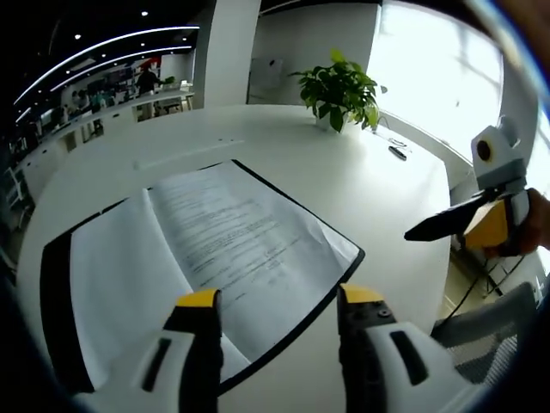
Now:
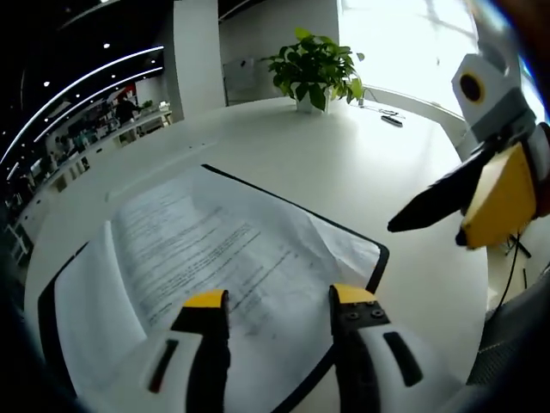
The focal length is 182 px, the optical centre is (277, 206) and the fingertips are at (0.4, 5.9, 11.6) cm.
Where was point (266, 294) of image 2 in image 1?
[283, 261]
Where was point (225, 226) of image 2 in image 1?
[256, 212]
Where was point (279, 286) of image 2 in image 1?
[291, 258]
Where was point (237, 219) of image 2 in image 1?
[265, 210]
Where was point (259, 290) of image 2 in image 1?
[279, 258]
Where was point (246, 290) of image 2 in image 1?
[269, 256]
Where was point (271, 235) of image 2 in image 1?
[289, 225]
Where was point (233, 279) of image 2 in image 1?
[260, 247]
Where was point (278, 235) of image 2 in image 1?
[294, 226]
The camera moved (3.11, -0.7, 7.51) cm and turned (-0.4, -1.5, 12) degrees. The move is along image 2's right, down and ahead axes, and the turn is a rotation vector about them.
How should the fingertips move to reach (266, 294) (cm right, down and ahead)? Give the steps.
Same point in image 1: (283, 261)
Lens distortion: too large to triangulate
Depth by eye ≈ 11.9 cm
Right of the camera ≈ -0.8 cm
Down from the camera ≈ 6.2 cm
Offset = (right, down, depth) - fingertips = (-0.8, 6.2, 11.9) - (0.4, 5.9, 11.6) = (-1.2, 0.3, 0.3) cm
Would closing now pinch that exact spot? yes
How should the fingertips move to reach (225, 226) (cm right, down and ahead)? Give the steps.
Same point in image 1: (256, 212)
Lens distortion: small
With the camera's turn undone = (256, 212) rotated by (0.4, 1.5, -12) degrees = (262, 214)
Disparity in x = 262 - 225 = 37 px
Pixels from centre = 262 - 277 = -15 px
Depth = (focal length * move right - pixels from centre * move ahead) / disparity = (182 * 3.11 - (-15) * 7.51) / 37 = (566.02 - (-112.65)) / 37 = 678.67 / 37 = 18.3 cm
Right of the camera ≈ -5.4 cm
Down from the camera ≈ 2.1 cm
Offset = (right, down, depth) - fingertips = (-5.4, 2.1, 18.3) - (0.4, 5.9, 11.6) = (-5.8, -3.8, 6.7) cm
Would closing now pinch that exact spot? no
